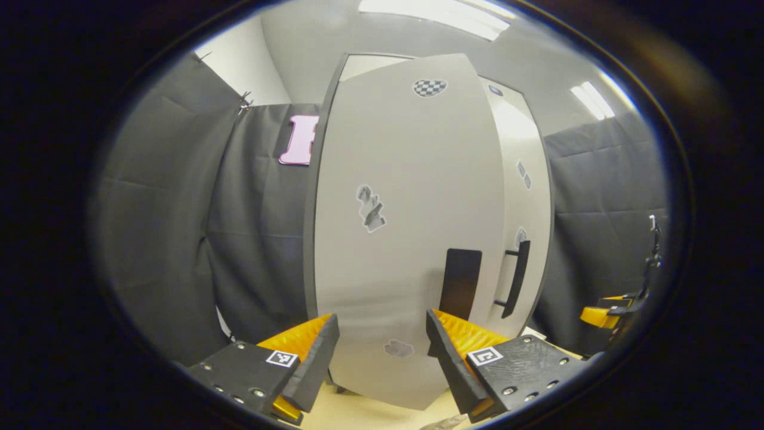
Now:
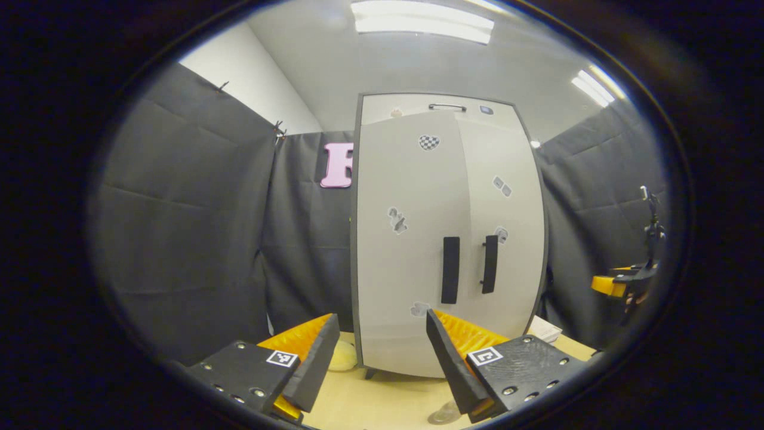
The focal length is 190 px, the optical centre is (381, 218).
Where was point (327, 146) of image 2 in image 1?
[293, 118]
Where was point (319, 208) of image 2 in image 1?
[275, 188]
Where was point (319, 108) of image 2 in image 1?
[294, 80]
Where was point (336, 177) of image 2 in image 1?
[298, 152]
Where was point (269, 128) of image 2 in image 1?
[234, 99]
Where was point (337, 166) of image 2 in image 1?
[301, 140]
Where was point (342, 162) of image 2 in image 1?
[307, 137]
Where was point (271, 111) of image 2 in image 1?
[242, 81]
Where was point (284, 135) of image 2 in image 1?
[249, 106]
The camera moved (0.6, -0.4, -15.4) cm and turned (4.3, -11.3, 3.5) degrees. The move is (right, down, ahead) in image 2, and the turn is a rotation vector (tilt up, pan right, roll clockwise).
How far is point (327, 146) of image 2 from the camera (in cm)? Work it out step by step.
Match in image 1: (293, 118)
Lens distortion: too large to triangulate
Depth by eye ≈ 109.5 cm
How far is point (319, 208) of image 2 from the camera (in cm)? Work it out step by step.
Match in image 1: (275, 188)
Lens distortion: too large to triangulate
Depth by eye ≈ 99.1 cm
